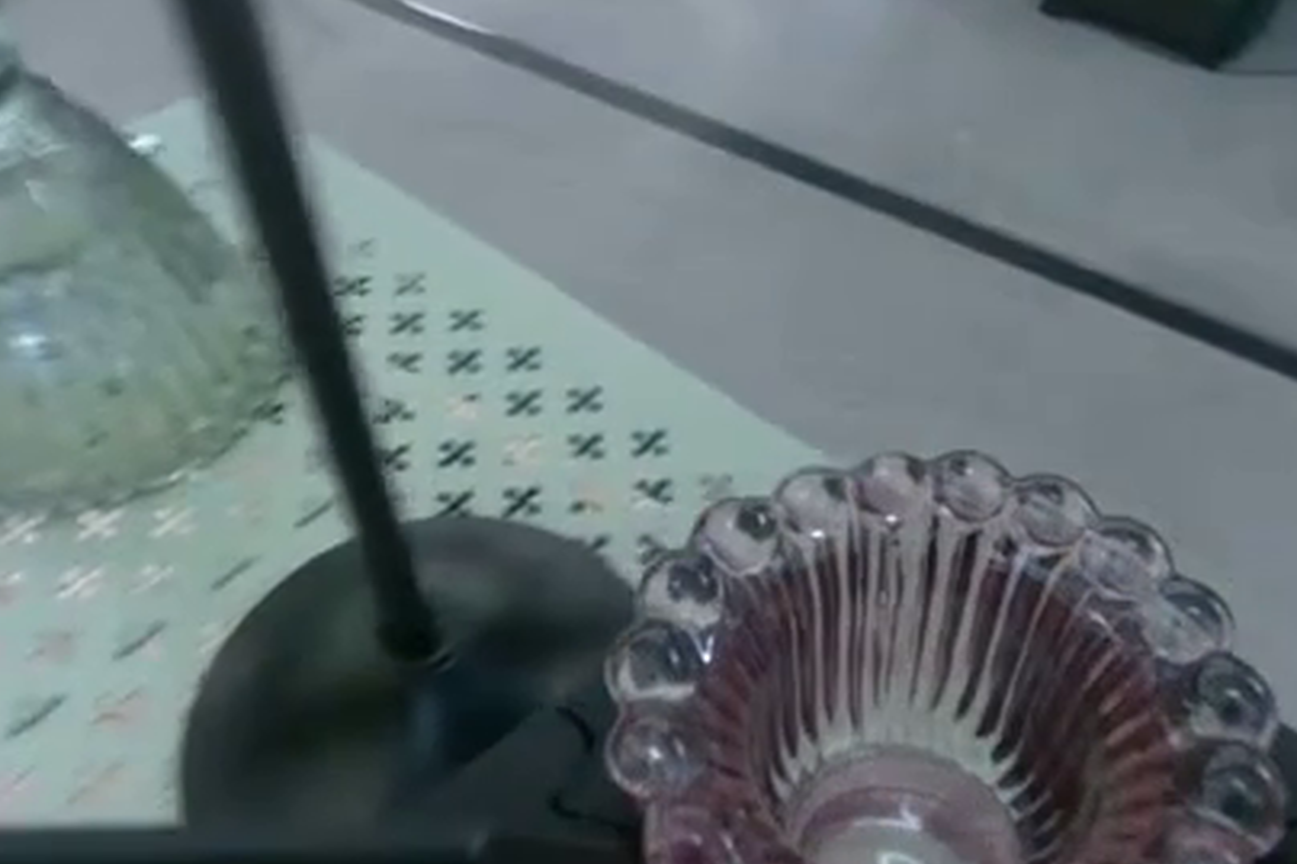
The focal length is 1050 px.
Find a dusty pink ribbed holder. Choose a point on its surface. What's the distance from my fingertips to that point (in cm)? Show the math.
Where the fingertips would meet: at (875, 621), depth: about 10.9 cm
Dusty pink ribbed holder: at (945, 727), depth: about 8.7 cm
Ahead = object depth - fingertip depth = 8.7 - 10.9 = -2.2 cm
Right of the fingertips: about 0.4 cm
Down from the fingertips: about 0.5 cm
Straight-line distance = sqrt(ahead^2 + right^2 + down^2) = sqrt((-2.2)^2 + 0.4^2 + 0.5^2) = 2.3 cm
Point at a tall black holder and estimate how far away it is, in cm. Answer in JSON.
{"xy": [438, 627], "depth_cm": 13.1}
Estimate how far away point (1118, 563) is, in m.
0.078
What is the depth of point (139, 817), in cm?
13.6
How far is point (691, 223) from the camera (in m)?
1.377
